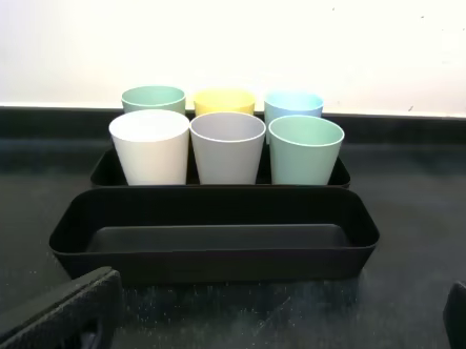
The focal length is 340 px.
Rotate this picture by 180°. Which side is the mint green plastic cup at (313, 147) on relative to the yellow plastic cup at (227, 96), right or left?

Left

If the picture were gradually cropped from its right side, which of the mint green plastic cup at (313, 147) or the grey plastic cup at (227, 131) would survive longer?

The grey plastic cup

